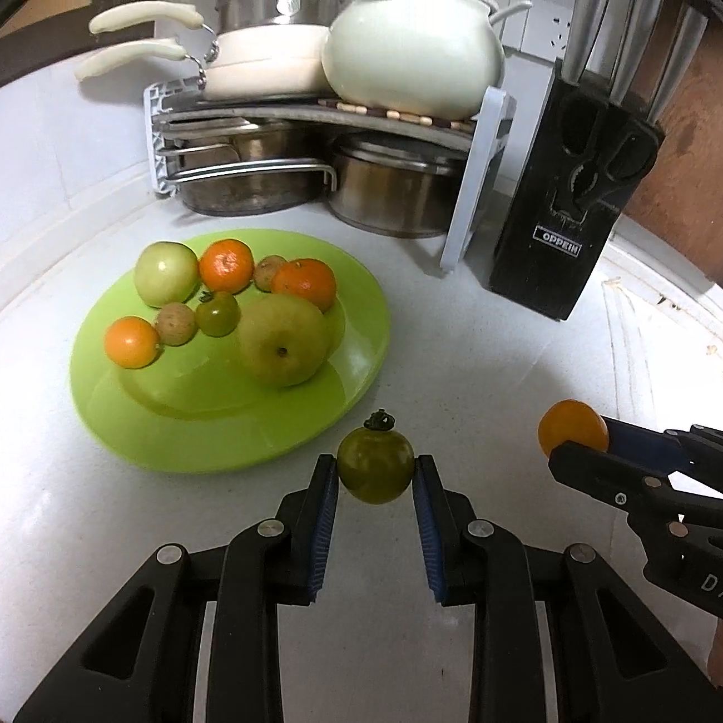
Prompt: How far does the camera sit from the green tomato at (377,460)? No need to be exact.
Response: Roughly 111 millimeters.

Prompt: How far does the camera sit from the pale green fruit at (284,332)? No need to be exact.
Response: Roughly 161 millimeters.

Prompt: How far does the camera sit from the black knife block? No need to be exact.
Response: Roughly 247 millimeters.

Prompt: I'm about to grab the pale green fruit at (284,332). How wide is it? No need to be exact.
Response: Around 47 millimeters across.

Prompt: To grasp the green tomato at (377,460), what opening width is needed? No need to be exact.
Response: Roughly 27 millimeters.

